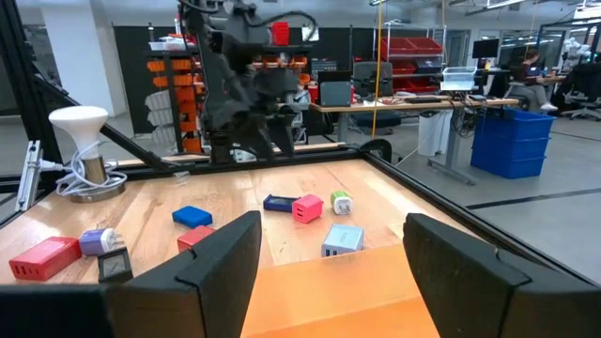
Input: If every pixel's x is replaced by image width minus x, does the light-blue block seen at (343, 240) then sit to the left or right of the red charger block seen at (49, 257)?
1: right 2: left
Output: 2
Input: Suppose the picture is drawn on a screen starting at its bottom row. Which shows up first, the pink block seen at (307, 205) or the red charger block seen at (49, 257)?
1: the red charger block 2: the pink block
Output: 1
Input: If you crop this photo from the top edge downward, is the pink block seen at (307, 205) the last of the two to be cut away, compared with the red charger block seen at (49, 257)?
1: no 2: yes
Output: 1
